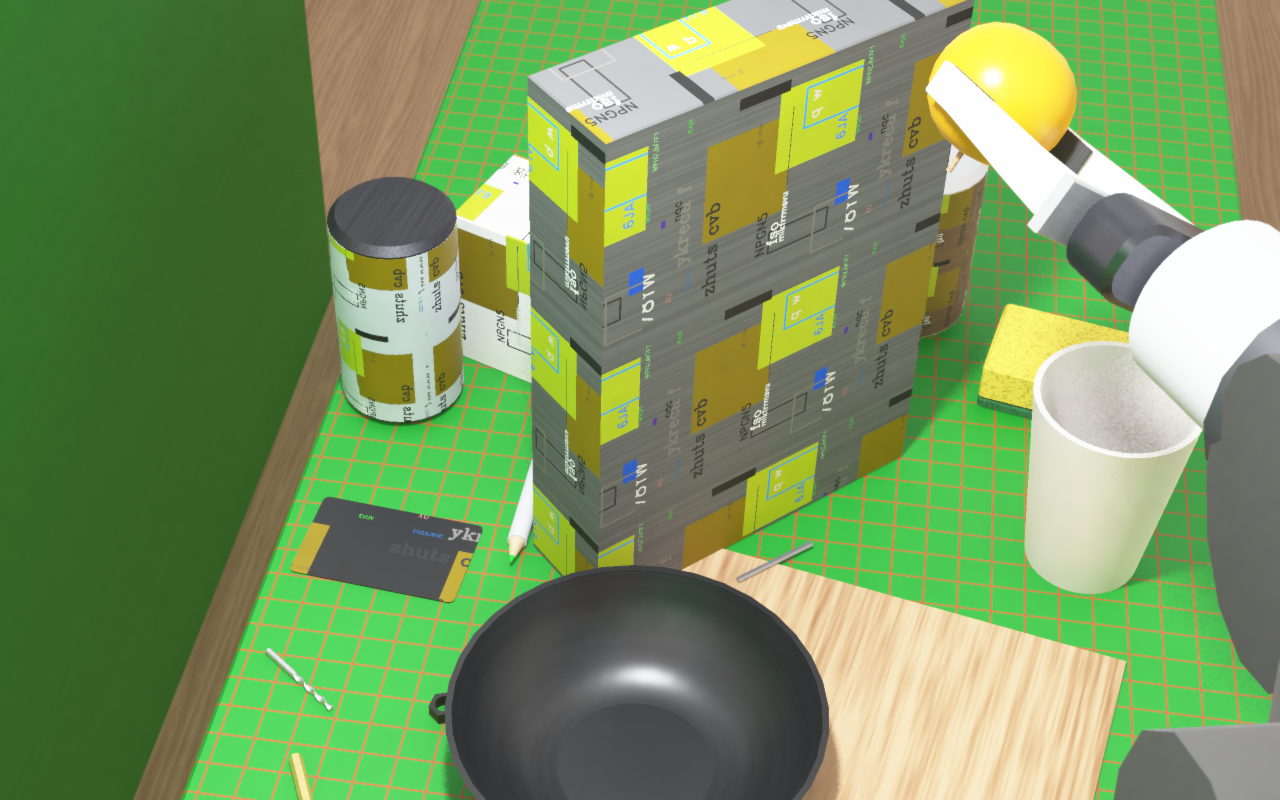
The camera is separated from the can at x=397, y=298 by 103.8 cm.
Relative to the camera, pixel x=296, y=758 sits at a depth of 93.2 cm.
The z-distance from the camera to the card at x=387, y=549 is 103.4 cm.
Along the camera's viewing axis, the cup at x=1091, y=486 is 96.4 cm out.
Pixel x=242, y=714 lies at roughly 95.6 cm from the camera.
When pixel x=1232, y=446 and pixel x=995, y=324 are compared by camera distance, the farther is pixel x=995, y=324.
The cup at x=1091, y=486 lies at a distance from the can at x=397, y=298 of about 35.7 cm.
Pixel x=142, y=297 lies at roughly 153.3 cm from the camera.
